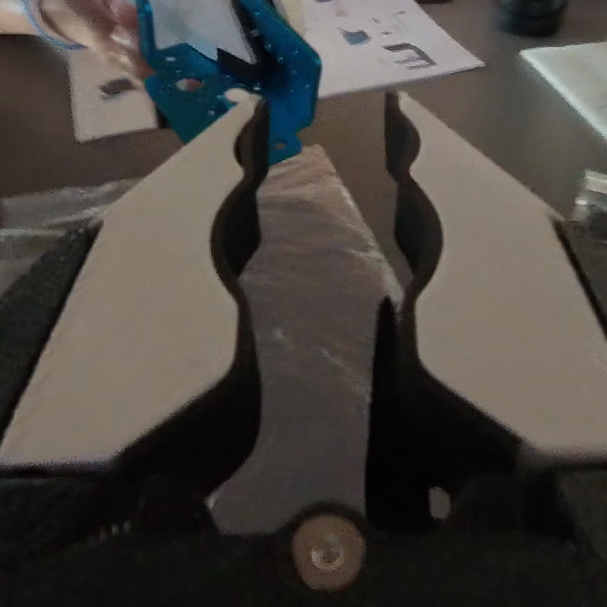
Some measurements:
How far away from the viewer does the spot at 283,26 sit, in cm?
Roughly 16.4 centimetres from the viewpoint.
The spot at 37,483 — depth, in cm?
6.8 centimetres.
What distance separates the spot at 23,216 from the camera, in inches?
Somewhere near 12.7 inches.
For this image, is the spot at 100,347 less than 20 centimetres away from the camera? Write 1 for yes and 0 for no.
1
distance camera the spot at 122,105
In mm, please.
Around 390 millimetres.
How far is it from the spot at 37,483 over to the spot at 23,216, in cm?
approx 28.9 centimetres
